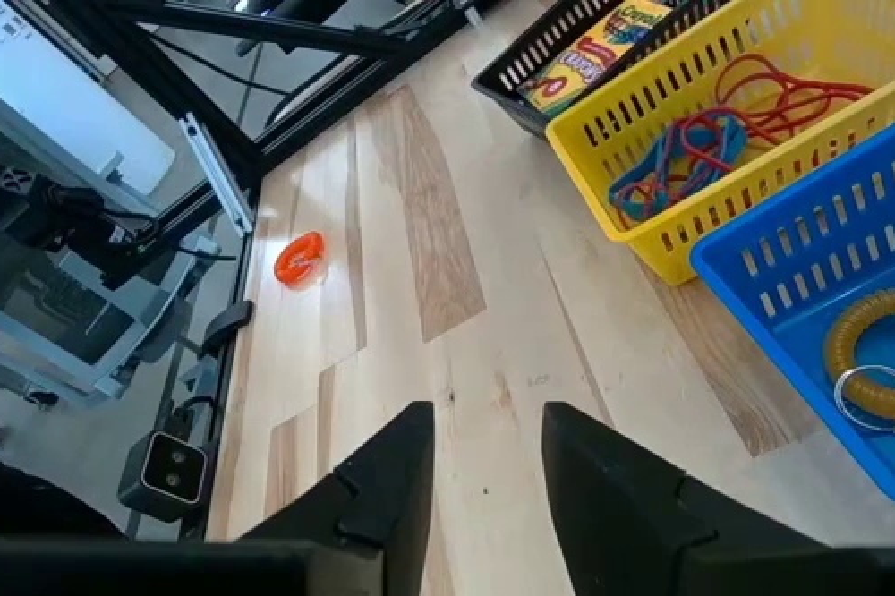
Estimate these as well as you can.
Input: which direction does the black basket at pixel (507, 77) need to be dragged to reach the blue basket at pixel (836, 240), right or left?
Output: right
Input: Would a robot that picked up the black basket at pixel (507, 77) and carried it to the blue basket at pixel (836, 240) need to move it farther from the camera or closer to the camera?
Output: closer
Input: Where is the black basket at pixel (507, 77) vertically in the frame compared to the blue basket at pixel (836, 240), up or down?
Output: up
